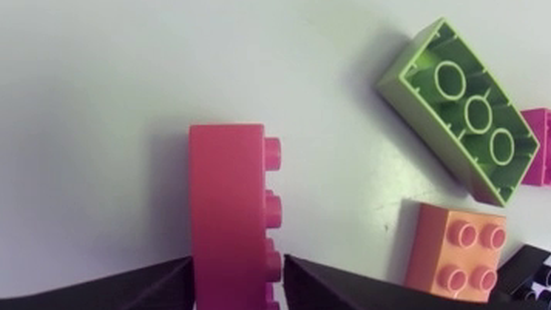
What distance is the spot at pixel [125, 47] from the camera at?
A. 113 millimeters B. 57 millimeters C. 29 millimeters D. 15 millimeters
A.
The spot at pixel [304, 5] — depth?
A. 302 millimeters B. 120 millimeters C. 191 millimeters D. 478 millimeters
B.
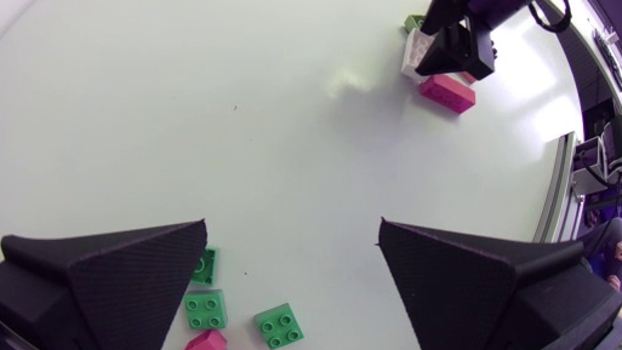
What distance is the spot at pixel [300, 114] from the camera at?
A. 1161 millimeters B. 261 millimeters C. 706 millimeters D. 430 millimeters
B.
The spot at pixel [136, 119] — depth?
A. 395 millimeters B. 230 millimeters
B.
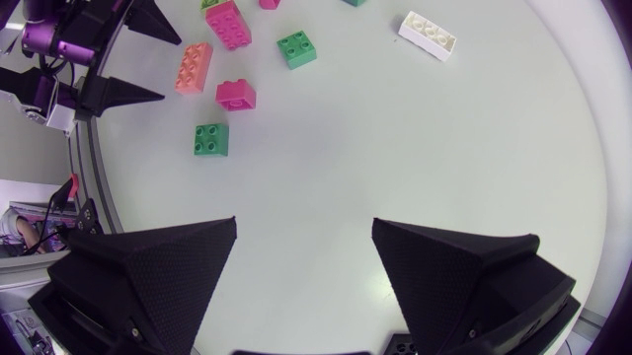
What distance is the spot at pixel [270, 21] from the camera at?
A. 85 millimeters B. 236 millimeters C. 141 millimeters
B.
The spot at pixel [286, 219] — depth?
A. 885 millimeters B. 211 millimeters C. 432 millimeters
B.
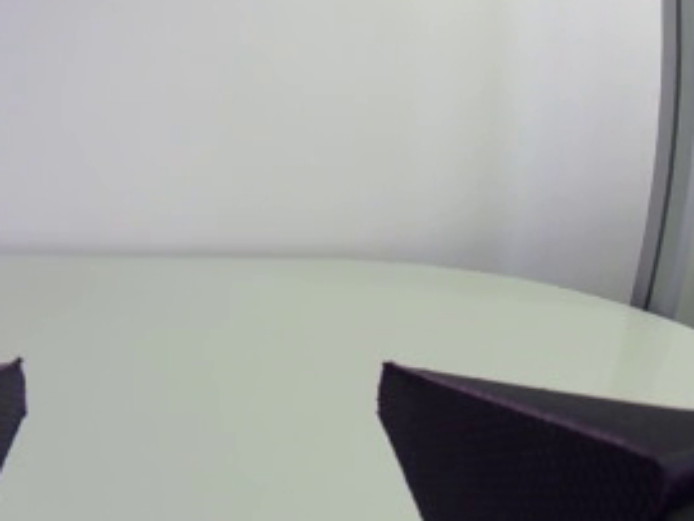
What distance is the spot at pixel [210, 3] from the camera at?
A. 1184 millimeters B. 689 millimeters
B.
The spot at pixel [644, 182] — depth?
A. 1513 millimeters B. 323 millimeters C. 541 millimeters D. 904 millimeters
D.
